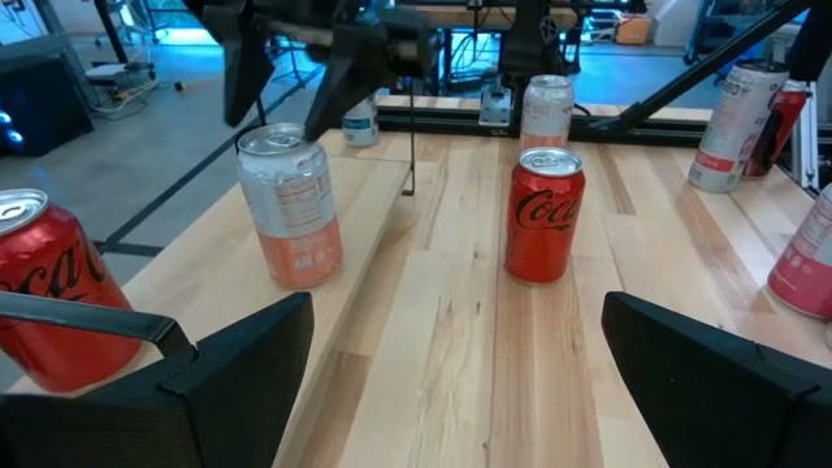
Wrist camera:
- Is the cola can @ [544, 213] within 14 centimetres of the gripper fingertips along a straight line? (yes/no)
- No.
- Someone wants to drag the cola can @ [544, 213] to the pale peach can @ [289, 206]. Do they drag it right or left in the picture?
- Left.
